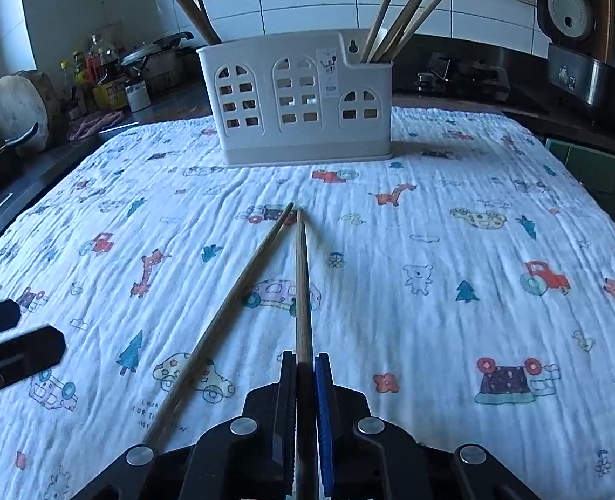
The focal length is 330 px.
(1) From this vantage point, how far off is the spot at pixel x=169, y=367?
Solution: 16.9 centimetres
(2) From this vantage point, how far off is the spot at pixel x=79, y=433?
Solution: 13.5 centimetres
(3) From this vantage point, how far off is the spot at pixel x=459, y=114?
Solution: 48.3 centimetres
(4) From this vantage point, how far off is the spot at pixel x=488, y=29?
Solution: 86.2 centimetres
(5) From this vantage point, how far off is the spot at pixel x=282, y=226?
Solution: 26.1 centimetres
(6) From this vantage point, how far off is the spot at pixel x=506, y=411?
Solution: 13.0 centimetres
